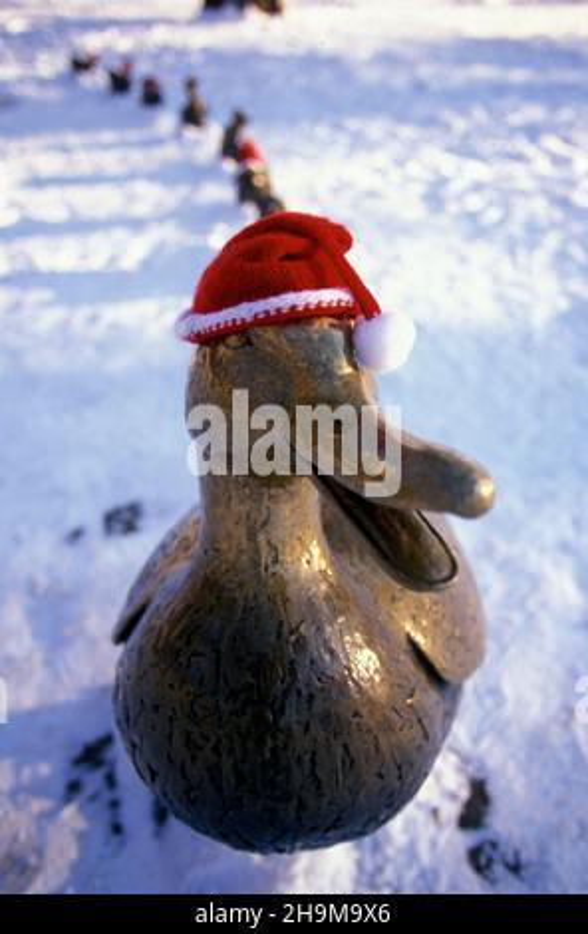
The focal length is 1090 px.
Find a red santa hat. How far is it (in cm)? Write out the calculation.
Pixel: (293, 289)
Opposite edges: (205, 271), (410, 318)
Apparent size = √((410 − 205)² + (318 − 271)²) = 210 px
True size ≈ 24.0 cm
Depth = focal length × true size ÷ apparent size = 1090 × 24.0 ÷ 210 = 124.6 cm
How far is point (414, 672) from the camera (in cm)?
154.2
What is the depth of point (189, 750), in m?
1.487
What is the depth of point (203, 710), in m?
1.467
